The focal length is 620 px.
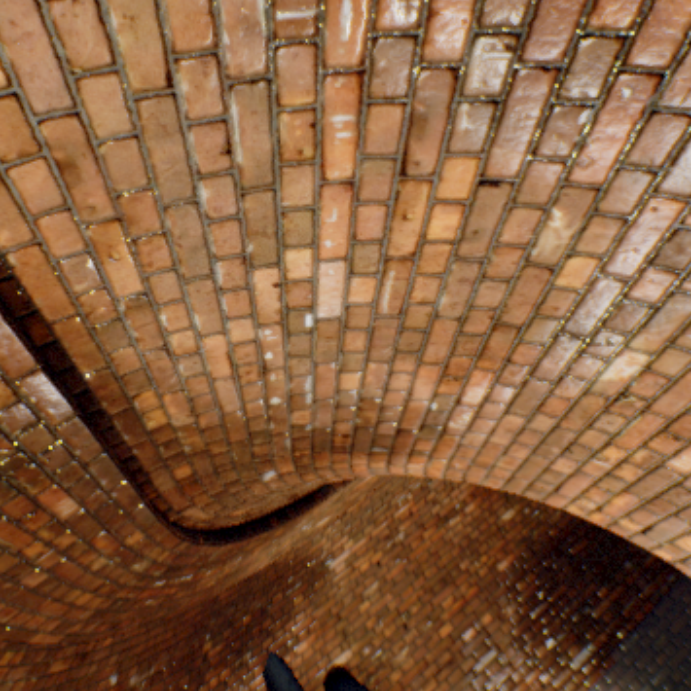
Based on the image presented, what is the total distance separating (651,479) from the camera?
2.63m

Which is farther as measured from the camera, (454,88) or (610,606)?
(610,606)

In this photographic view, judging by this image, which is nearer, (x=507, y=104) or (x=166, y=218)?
(x=507, y=104)

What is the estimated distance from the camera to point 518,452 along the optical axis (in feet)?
9.37

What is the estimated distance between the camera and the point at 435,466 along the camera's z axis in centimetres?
323

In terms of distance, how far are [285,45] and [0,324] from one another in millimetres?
861

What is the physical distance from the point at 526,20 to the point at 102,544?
2.50 metres

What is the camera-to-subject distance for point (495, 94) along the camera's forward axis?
1249 millimetres

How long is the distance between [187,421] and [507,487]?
1.68m

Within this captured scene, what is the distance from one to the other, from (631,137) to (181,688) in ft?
17.6

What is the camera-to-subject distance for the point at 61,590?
2734mm

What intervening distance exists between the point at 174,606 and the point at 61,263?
3475mm

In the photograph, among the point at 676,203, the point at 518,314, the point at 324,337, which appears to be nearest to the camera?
the point at 676,203

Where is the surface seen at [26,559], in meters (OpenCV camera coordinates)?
(-1.18, 0.78, 2.27)

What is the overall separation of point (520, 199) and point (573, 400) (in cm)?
105

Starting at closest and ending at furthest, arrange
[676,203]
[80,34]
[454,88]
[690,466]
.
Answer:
[80,34], [454,88], [676,203], [690,466]

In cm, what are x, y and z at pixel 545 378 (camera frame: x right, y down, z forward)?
(67, 10, 227)

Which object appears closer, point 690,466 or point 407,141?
point 407,141

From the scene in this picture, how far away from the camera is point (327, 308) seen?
6.34 feet

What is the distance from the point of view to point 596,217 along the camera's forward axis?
155 cm

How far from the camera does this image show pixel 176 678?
514cm

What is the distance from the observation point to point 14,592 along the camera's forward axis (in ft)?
7.95

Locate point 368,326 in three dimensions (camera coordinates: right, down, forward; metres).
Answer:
(0.07, -0.07, 2.05)
